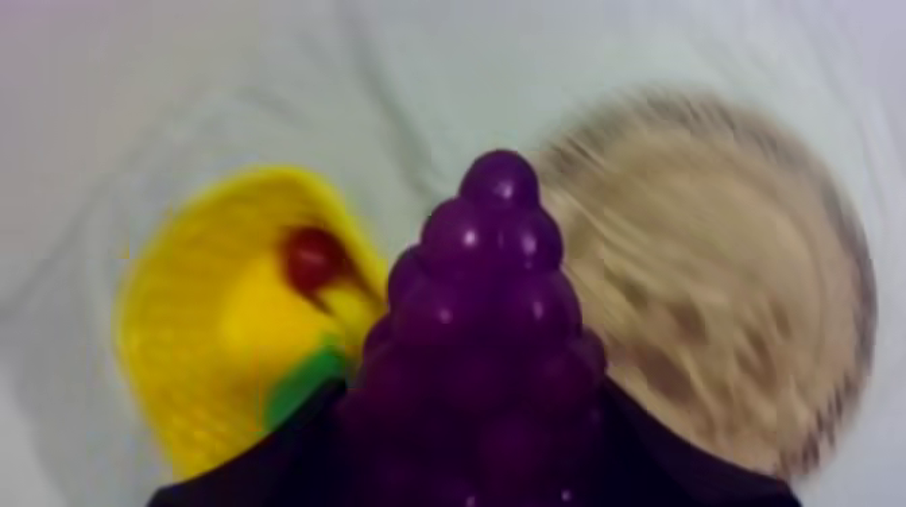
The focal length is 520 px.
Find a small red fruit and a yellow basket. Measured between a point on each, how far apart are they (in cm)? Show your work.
Small red fruit: pixel (313, 248), depth ~ 36.9 cm
Yellow basket: pixel (221, 329), depth ~ 37.4 cm
Gap in the image plane ~ 10.0 cm
Depth gap = 37.4 - 36.9 = 0.5 cm
Distance = sqrt(gap in the image plane**2 + depth gap**2) = sqrt(10.0**2 + 0.5**2) = 10.0 cm
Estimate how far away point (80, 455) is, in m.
0.423
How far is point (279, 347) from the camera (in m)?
0.389
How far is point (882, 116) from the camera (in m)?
0.324
